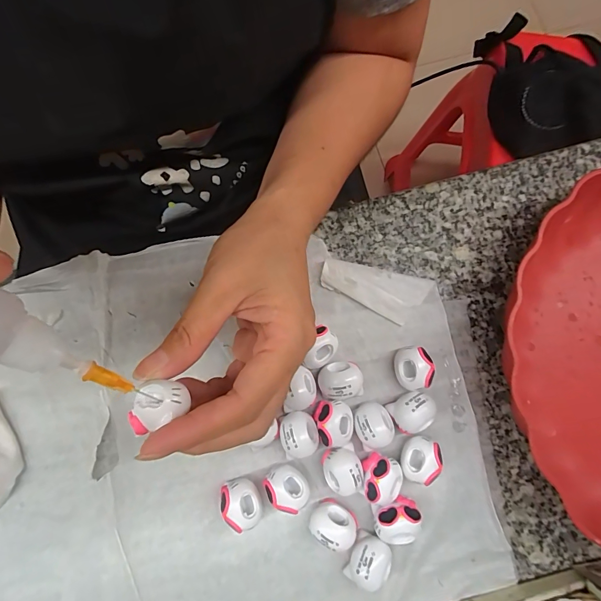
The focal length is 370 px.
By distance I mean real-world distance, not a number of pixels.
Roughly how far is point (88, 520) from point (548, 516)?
0.266m

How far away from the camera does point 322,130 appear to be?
0.226m

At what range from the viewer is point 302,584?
0.208 meters

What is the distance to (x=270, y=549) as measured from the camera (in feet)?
0.692

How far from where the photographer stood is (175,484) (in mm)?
215

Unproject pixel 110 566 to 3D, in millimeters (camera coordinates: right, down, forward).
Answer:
(-105, 148, 206)

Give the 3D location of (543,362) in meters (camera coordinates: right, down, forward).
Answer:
(0.151, 0.039, 0.232)

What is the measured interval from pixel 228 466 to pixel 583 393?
0.723 feet

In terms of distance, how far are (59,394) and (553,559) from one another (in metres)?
0.305

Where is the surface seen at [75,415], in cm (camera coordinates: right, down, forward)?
(-13.4, 6.8, 22.0)

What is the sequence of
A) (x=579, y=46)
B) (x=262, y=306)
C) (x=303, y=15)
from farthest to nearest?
(x=579, y=46)
(x=303, y=15)
(x=262, y=306)

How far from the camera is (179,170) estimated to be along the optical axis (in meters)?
0.259

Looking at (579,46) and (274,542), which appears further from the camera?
(579,46)

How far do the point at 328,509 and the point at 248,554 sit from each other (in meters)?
0.054

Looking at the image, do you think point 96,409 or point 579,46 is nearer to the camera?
point 96,409

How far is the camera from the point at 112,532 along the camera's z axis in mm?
208

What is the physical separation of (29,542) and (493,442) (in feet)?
0.901

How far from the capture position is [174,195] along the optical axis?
27.1cm

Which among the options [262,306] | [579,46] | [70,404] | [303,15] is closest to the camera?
[262,306]

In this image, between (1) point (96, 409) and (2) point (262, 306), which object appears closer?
(2) point (262, 306)

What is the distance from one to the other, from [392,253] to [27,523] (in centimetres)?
26.9

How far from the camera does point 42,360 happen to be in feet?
0.377

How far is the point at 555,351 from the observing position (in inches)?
9.16
